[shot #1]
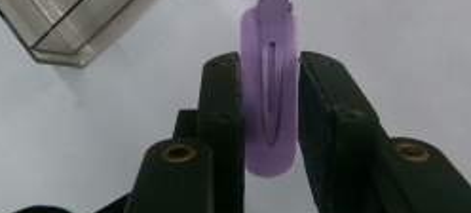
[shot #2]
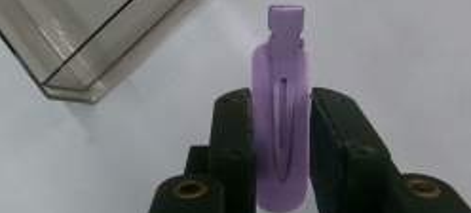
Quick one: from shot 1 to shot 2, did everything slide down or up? down
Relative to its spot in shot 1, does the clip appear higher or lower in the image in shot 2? lower
